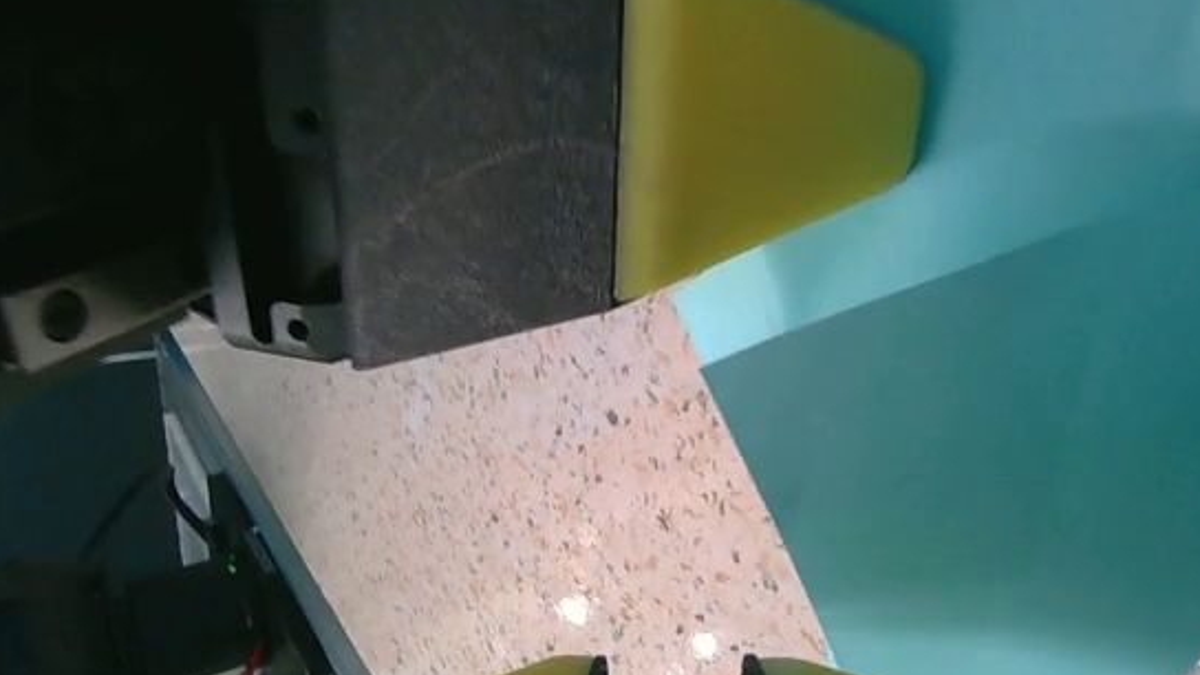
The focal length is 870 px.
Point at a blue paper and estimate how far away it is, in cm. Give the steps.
Position in the image: (1044, 468)
Edge pixels: (1029, 247), (1184, 672)
Size in pixels = sqrt((1184 - 1029)^2 + (672 - 247)^2) = 452 px
Physical size: about 5.1 cm
Depth = focal length * physical size / size in pixels = 870 * 5.1 / 452 = 9.8 cm
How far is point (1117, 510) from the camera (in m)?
0.100
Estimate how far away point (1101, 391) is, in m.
0.099
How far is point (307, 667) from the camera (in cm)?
40.9
